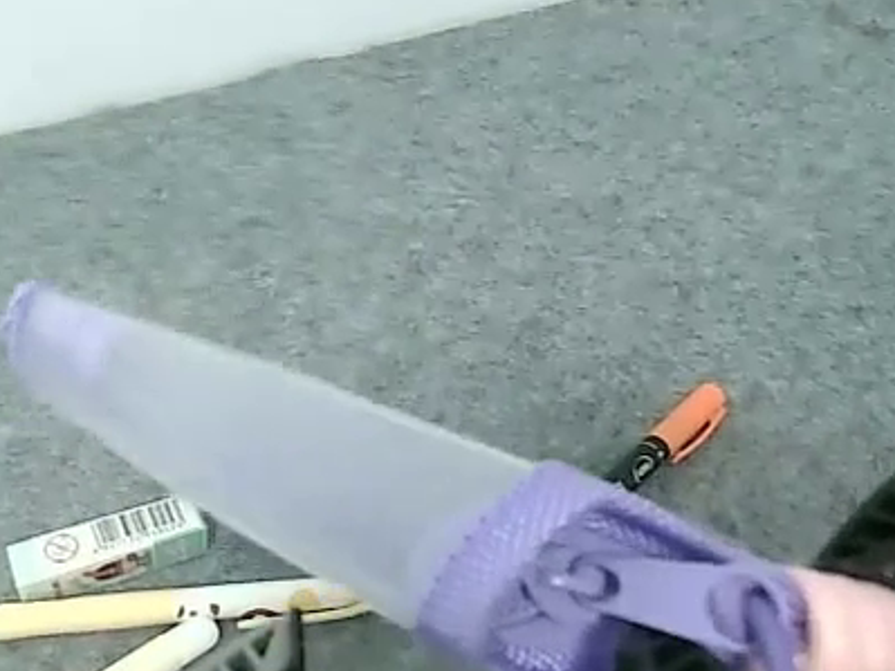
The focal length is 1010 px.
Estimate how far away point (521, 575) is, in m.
0.127
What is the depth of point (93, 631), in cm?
30.8
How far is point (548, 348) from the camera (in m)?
0.407
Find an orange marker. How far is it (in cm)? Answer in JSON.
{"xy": [671, 434], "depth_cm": 37.4}
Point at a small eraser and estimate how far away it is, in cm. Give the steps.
Location: (111, 546)
Endpoints: (102, 517), (121, 580)
Span in the image = sqrt((121 - 102)^2 + (580 - 517)^2) = 66 px
Actual span: about 2.0 cm
Depth = focal length * actual span / span in the image = 1010 * 2.0 / 66 = 30.6 cm
